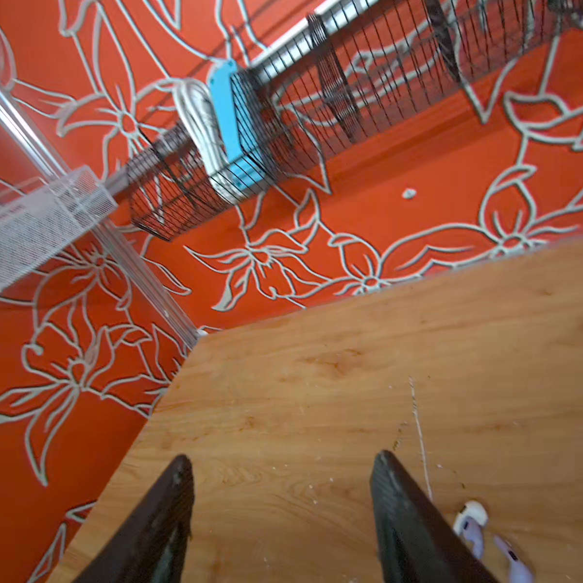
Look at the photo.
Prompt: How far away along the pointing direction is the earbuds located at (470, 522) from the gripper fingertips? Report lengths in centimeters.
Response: Approximately 9.8 centimeters.

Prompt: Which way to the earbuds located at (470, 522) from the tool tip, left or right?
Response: Right.

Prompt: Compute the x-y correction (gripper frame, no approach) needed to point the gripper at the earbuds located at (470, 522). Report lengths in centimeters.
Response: Right: 16.1 centimeters, then down: 20.9 centimeters.

